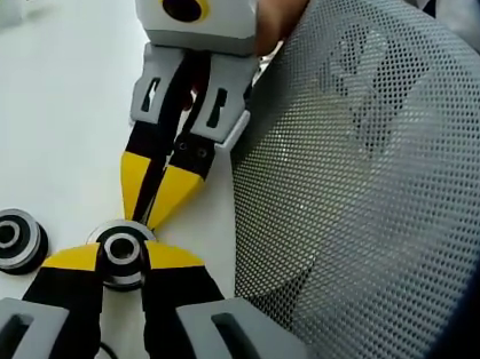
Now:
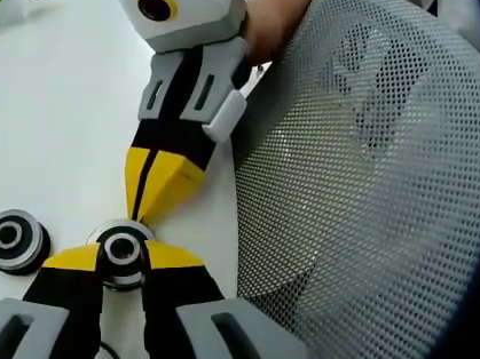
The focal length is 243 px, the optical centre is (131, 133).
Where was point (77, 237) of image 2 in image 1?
[76, 236]
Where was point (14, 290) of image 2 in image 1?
[13, 290]
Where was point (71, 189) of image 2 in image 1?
[69, 188]
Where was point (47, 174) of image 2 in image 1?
[45, 174]
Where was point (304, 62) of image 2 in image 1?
[301, 62]
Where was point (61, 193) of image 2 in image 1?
[59, 193]
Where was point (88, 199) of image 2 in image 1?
[86, 199]
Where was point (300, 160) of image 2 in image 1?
[298, 160]
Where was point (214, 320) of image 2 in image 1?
on the gripper
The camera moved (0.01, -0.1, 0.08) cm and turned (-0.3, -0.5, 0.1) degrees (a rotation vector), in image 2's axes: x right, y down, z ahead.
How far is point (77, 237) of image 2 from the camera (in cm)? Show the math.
Same point in image 1: (76, 236)
Lens distortion: too large to triangulate
Depth ≈ 14.5 cm
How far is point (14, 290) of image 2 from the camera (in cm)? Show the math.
Same point in image 1: (13, 290)
Lens distortion: too large to triangulate
Depth ≈ 11.2 cm
